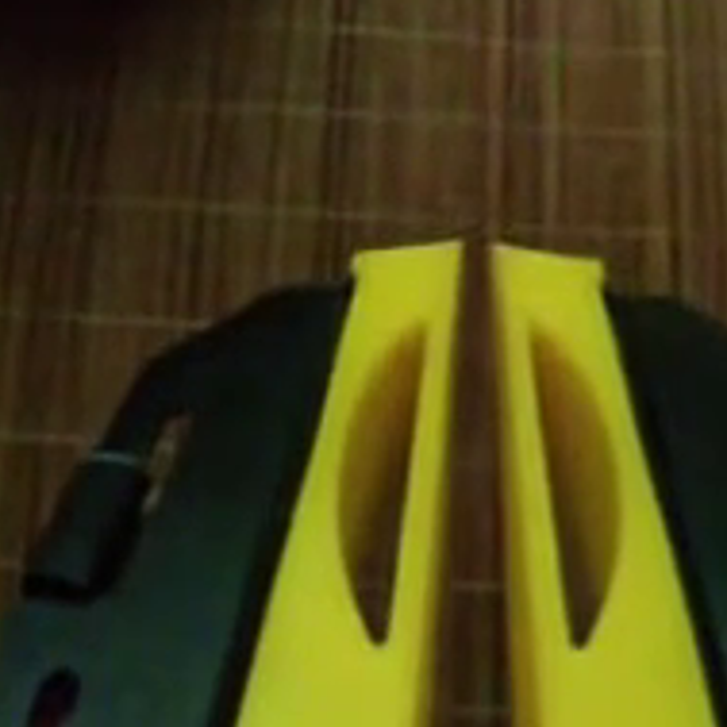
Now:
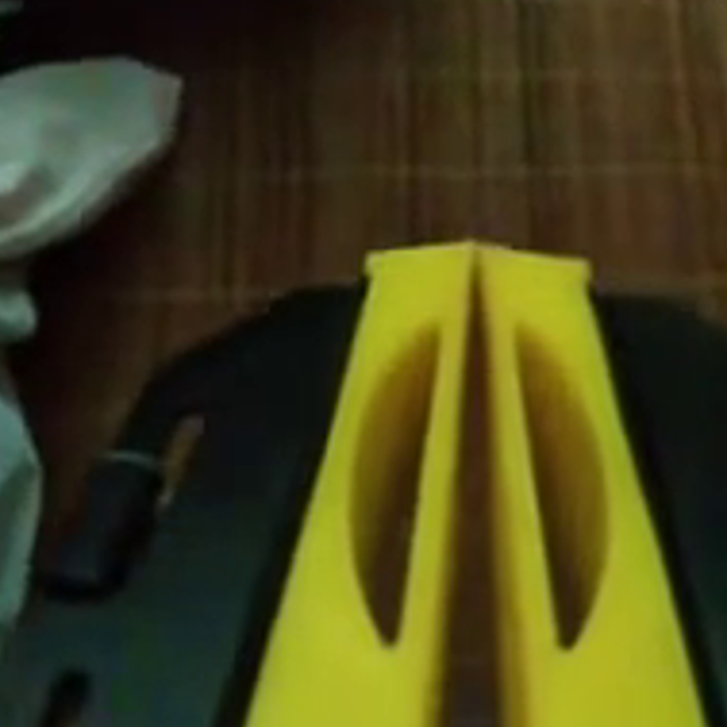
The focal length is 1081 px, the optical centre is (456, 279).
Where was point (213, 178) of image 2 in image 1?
[3, 198]
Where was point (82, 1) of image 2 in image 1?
out of view
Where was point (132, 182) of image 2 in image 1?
out of view
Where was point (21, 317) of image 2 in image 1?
out of view
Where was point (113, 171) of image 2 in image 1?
out of view
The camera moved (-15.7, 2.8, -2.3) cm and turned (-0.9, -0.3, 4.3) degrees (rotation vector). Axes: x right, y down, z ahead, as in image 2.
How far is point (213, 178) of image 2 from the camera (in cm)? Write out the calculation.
In image 1: (3, 198)
Lens distortion: too large to triangulate
Depth ~ 78.4 cm
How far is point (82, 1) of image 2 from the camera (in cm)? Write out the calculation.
In image 1: out of view, so can't triangulate
Depth ~ 78.8 cm
